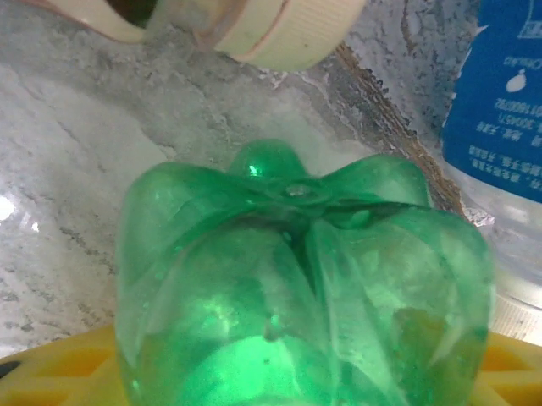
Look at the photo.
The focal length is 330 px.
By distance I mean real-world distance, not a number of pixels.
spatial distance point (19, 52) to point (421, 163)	10.2 cm.
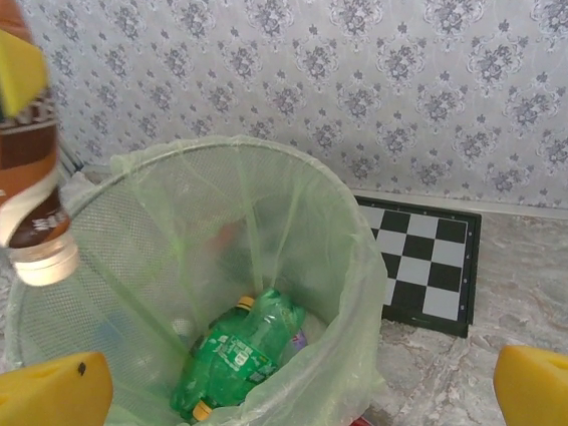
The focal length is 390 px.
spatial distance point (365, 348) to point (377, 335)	1.3 cm.
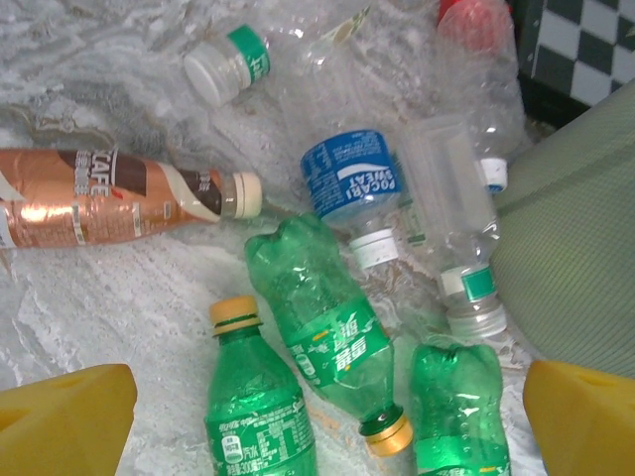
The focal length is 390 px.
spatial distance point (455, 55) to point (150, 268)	30.9 cm.
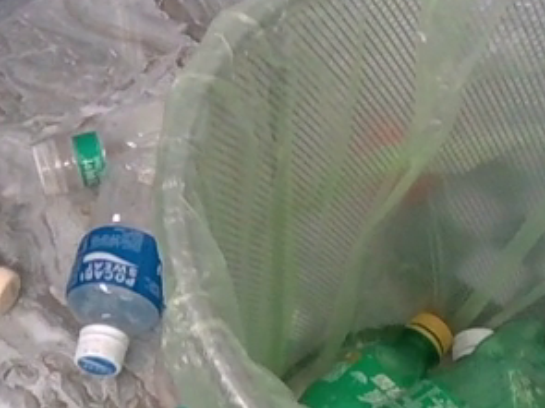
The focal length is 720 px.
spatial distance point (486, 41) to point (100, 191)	31.1 cm.
